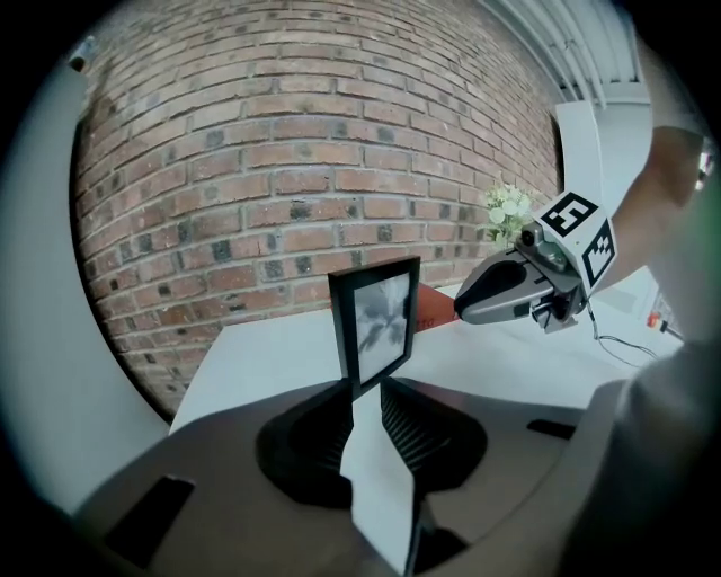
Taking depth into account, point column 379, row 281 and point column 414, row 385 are 9.8 cm apart.
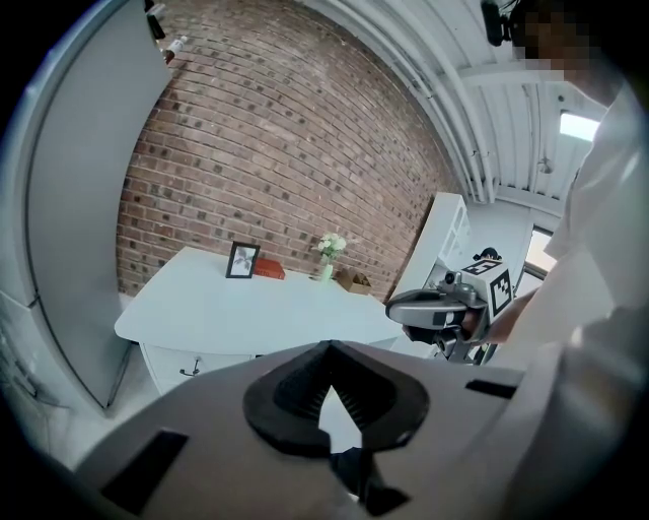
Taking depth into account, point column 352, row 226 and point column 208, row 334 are 99.2 cm apart.
